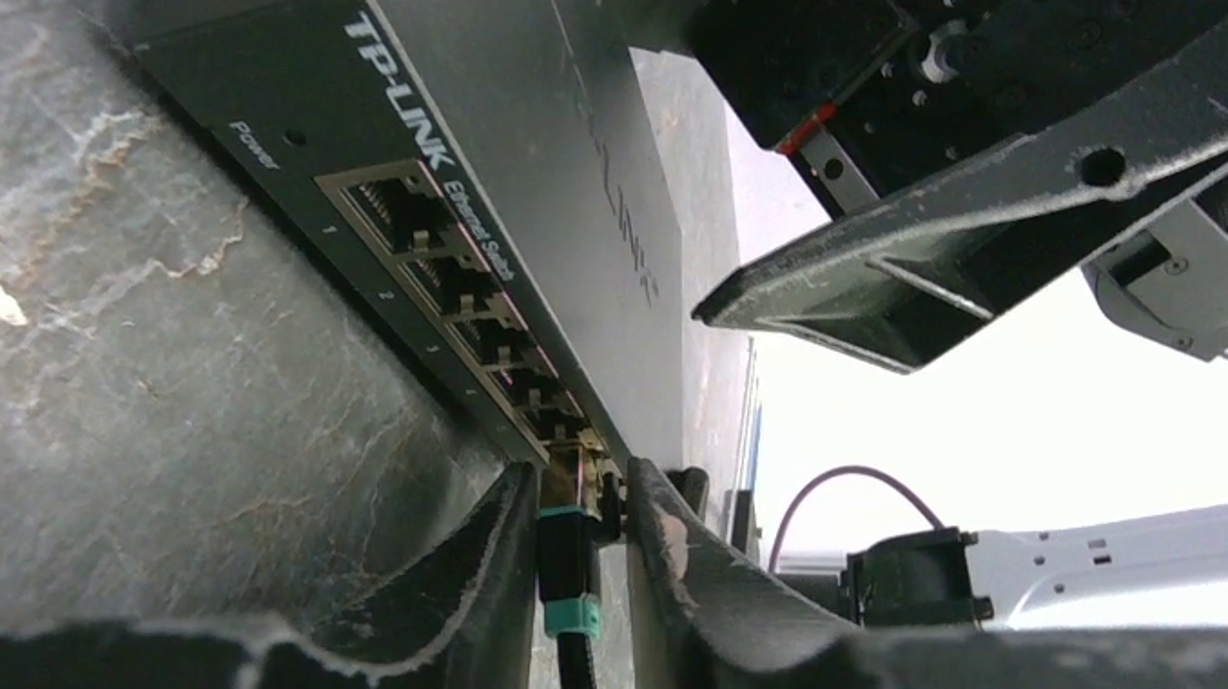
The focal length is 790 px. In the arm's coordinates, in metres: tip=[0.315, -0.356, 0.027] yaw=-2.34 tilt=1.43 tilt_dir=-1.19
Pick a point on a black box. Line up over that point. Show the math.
Black box: pixel (403, 71)
Where the gripper would land: (579, 475)
Gap right in the image ≈ -0.082 m
Gap up in the image ≈ 0.031 m
Image right, in the arm's axes = (cos(yaw), sin(yaw)) = (cos(-2.34), sin(-2.34)) = (-0.696, -0.718)
Image up, in the arm's axes = (-sin(yaw), cos(yaw)) = (0.718, -0.696)
Move = gap right × image right + gap up × image up = -0.082 × (-0.696, -0.718) + 0.031 × (0.718, -0.696) = (0.079, 0.037) m
Goal = tip + move = (0.315, -0.356) + (0.079, 0.037) = (0.394, -0.319) m
Length of the move = √(0.079² + 0.037²) = 0.087 m
Lined up before the move (within 0.02 m)? 0.087 ≥ 0.02, so no
